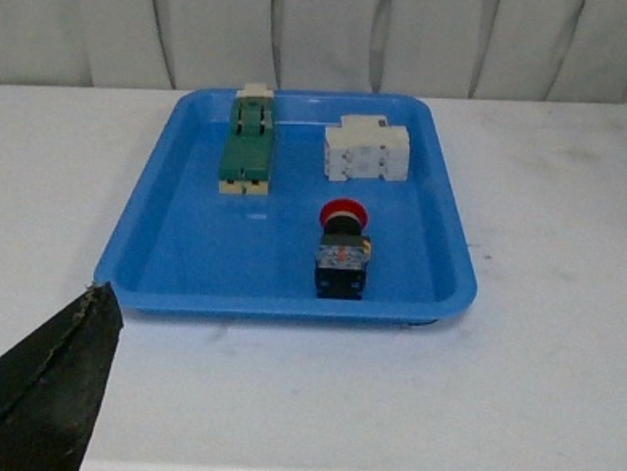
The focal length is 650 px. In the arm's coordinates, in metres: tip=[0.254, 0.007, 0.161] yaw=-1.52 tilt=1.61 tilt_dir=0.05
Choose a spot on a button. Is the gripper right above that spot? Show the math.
Button: at (344, 247)
Spot straight below the gripper: below the picture
Error right in the picture ≈ 0.021 m
Error up in the picture ≈ 0.300 m
Picture right, in the arm's axes = (cos(yaw), sin(yaw)) = (cos(-1.52), sin(-1.52)) = (0.051, -0.999)
Picture up, in the arm's axes = (-sin(yaw), cos(yaw)) = (0.999, 0.051)
Move = error right * picture right + error up * picture up = 0.021 * (0.051, -0.999) + 0.300 * (0.999, 0.051) = (0.301, -0.006) m
New position = tip + move = (0.254, 0.007) + (0.301, -0.006) = (0.555, 0.001) m
Length of the move = sqrt(0.301^2 + (-0.006)^2) = 0.301 m
Lined up (within 0.02 m)? 0.301 >= 0.02, so no
